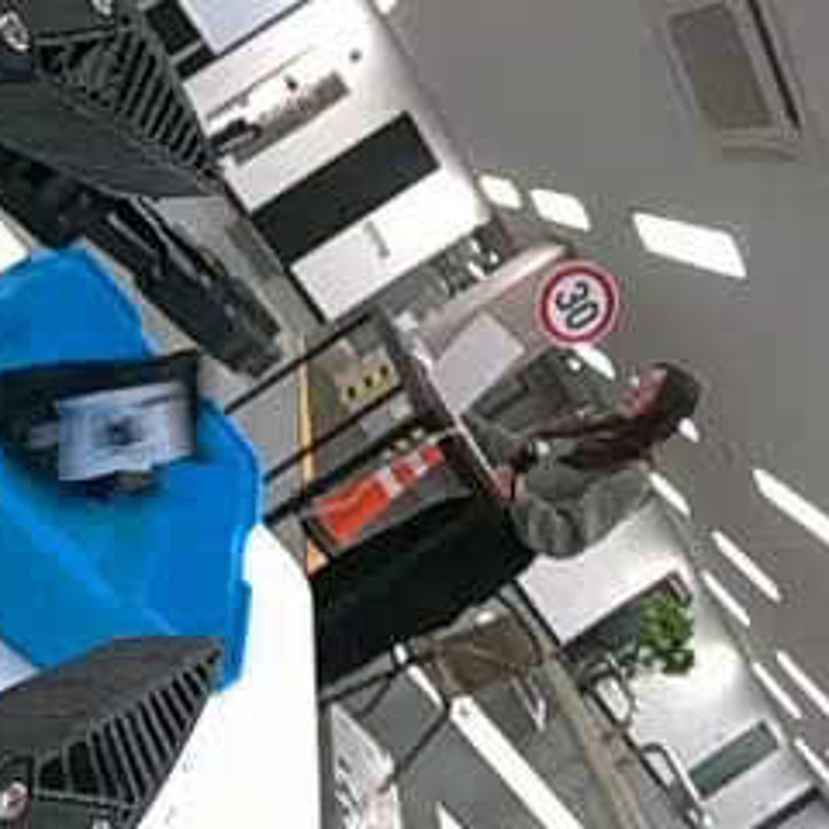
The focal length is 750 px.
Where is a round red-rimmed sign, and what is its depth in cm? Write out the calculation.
Position in the image: (575, 298)
Endpoints: (580, 260), (580, 343)
Size in pixels = 343 − 260 = 83 px
Real size ≈ 43.6 cm
Depth = focal length × real size ÷ size in pixels = 750 × 43.6 ÷ 83 = 394.0 cm
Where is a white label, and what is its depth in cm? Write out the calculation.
Position in the image: (122, 423)
Endpoints: (117, 393), (129, 471)
Size in pixels = √((129 − 117)² + (471 − 393)²) = 79 px
Real size ≈ 5.6 cm
Depth = focal length × real size ÷ size in pixels = 750 × 5.6 ÷ 79 = 53.2 cm
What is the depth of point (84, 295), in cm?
55.9
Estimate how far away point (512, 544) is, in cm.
191.4
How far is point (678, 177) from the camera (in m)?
4.05
